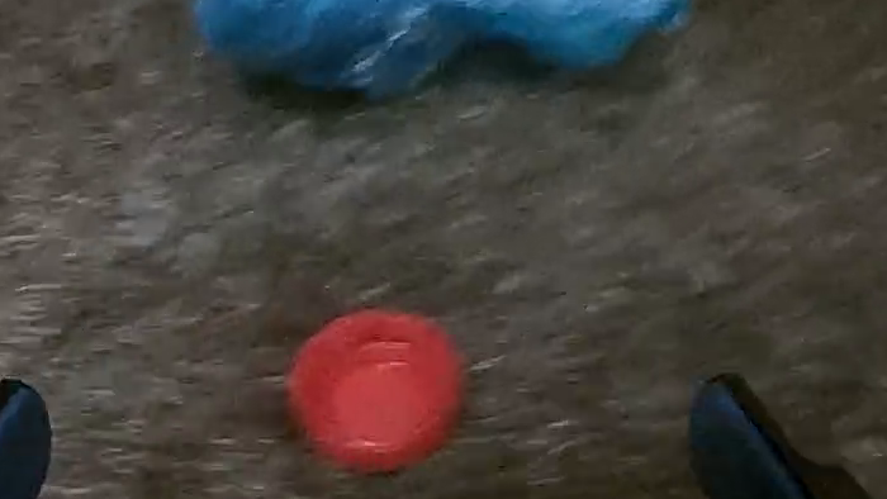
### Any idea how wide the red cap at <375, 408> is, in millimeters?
32 mm.

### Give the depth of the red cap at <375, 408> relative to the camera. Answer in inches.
5.4 in.

